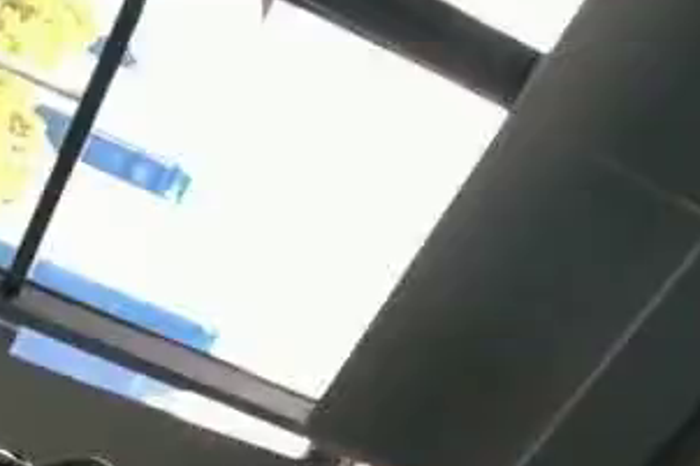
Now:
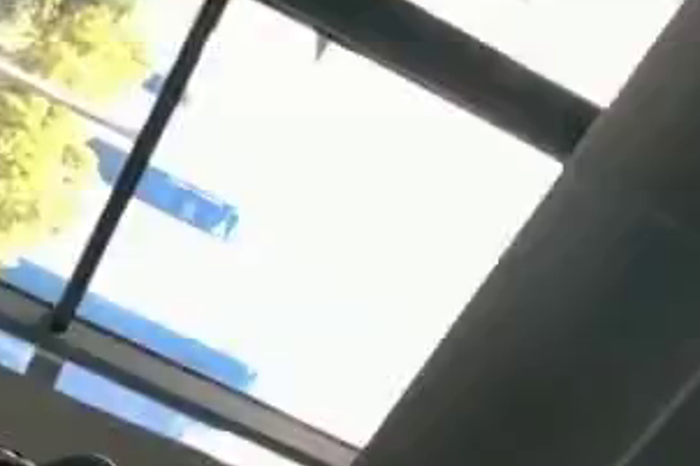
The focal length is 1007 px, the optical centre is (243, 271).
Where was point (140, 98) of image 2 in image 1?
[84, 61]
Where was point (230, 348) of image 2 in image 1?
[187, 310]
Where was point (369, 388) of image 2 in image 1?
[325, 340]
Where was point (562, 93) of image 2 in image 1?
[507, 42]
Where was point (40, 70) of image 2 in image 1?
out of view
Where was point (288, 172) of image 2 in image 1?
[236, 130]
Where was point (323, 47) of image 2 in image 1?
[269, 4]
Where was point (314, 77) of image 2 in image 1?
[260, 35]
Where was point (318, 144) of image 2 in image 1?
[265, 101]
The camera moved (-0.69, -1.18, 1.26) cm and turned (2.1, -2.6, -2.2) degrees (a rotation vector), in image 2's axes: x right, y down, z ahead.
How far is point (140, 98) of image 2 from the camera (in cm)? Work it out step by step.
Same point in image 1: (84, 61)
Lens distortion: small
Corrected for the turn = (84, 61) rotated by (-2.1, 2.6, 2.2) degrees = (139, 95)
Shift in y = 95 − 98 = -3 px, too small to triangulate
Estimated depth ≈ 312.4 cm
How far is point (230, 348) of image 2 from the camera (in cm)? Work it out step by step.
Same point in image 1: (187, 310)
Lens distortion: small
Corrected for the turn = (187, 310) rotated by (-2.1, 2.6, 2.2) degrees = (231, 346)
Shift in y = 346 − 348 = -2 px, too small to triangulate
Estimated depth ≈ 348.0 cm
